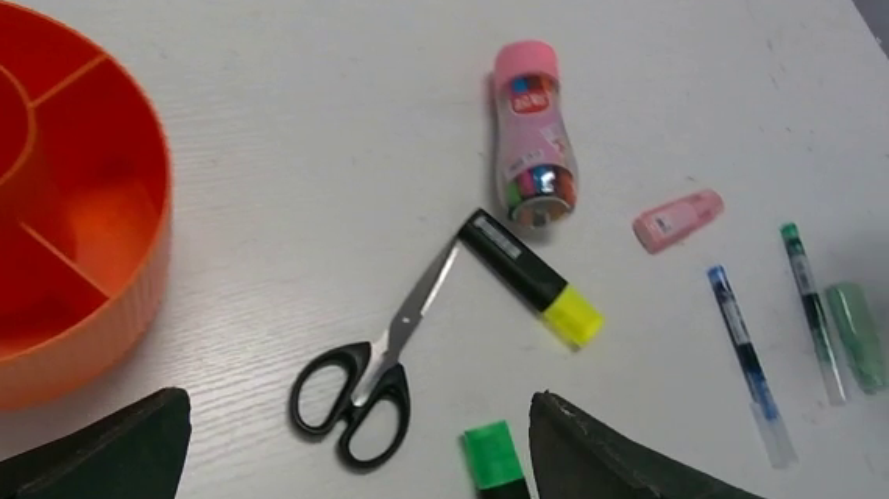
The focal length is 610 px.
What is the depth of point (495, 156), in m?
0.408
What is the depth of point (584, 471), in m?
0.108
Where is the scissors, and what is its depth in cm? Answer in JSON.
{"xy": [370, 364], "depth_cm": 33.4}
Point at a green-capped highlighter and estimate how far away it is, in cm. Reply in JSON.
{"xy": [492, 457], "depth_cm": 32.4}
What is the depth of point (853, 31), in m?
0.604
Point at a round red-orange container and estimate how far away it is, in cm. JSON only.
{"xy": [31, 176], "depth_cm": 20.5}
